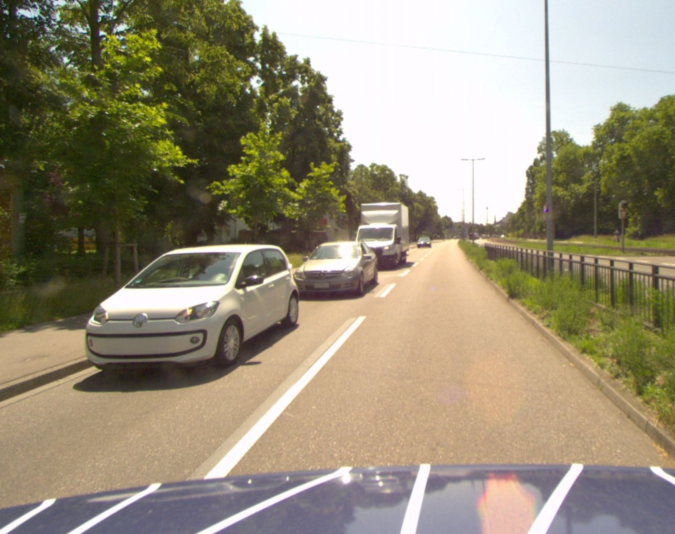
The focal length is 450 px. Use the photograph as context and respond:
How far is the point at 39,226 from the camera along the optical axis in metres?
17.4

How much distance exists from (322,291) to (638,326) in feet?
24.0

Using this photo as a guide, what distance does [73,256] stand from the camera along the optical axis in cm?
1754

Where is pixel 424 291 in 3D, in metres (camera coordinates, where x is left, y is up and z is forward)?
(-2.67, -0.71, 13.07)

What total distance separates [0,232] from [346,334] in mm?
14800

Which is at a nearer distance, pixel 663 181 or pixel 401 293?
pixel 401 293

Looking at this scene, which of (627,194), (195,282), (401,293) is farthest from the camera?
(627,194)

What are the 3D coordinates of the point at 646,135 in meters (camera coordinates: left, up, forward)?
(-42.80, 18.04, 54.38)

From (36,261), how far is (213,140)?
10.0 m

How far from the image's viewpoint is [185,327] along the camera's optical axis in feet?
18.6

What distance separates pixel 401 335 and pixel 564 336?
8.89 ft

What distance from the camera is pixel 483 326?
779cm

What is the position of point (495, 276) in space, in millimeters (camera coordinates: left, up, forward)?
(-5072, -325, 13593)

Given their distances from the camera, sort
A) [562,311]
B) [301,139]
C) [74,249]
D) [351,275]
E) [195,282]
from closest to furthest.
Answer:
[562,311], [195,282], [351,275], [74,249], [301,139]

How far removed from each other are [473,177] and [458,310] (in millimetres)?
34098

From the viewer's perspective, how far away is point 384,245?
20.7 metres

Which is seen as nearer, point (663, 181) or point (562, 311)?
point (562, 311)

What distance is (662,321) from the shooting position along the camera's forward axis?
5065 millimetres

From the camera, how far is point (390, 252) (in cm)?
2053

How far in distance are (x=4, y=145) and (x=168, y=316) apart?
964cm

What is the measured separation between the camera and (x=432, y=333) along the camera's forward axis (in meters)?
7.56

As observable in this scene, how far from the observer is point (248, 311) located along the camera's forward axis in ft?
21.2

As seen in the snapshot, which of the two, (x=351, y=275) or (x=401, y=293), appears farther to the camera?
(x=401, y=293)
